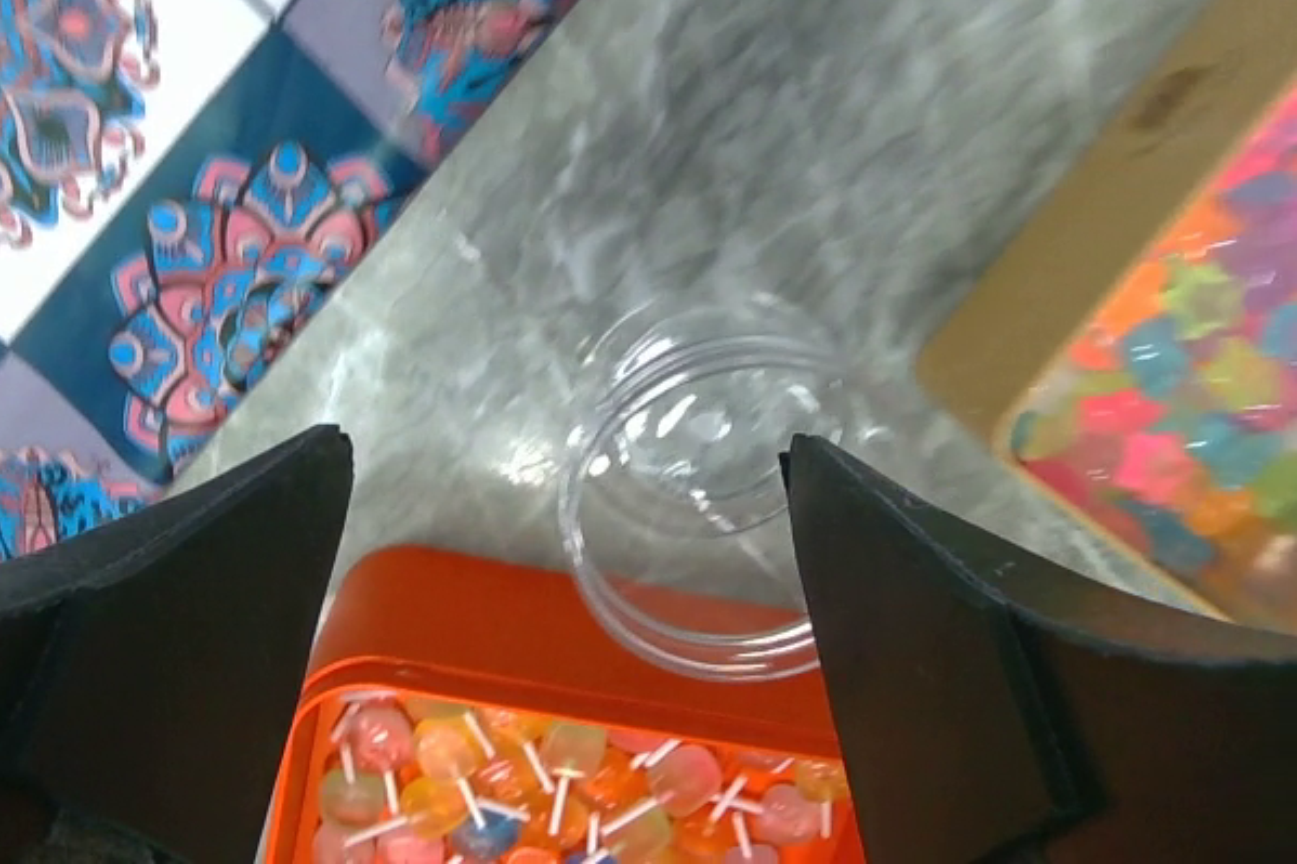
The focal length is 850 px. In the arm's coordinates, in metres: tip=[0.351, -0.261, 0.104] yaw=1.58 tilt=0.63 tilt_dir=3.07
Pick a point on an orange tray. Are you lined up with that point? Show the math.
Orange tray: pixel (434, 624)
Where the gripper would land if lowered straight down: (564, 331)
Error right in the image ~ -0.035 m
Error up in the image ~ -0.072 m
Image right, in the arm's axes = (cos(yaw), sin(yaw)) = (cos(1.58), sin(1.58)) = (-0.009, 1.000)
Image up, in the arm's axes = (-sin(yaw), cos(yaw)) = (-1.000, -0.009)
Move = error right * image right + error up * image up = -0.035 * (-0.009, 1.000) + (-0.072) * (-1.000, -0.009) = (0.072, -0.034) m
Target = tip + move = (0.351, -0.261) + (0.072, -0.034) = (0.423, -0.295) m
Length of the move = sqrt(0.072**2 + (-0.034)**2) = 0.080 m
Lined up (within 0.02 m)? 0.080 >= 0.02, so no
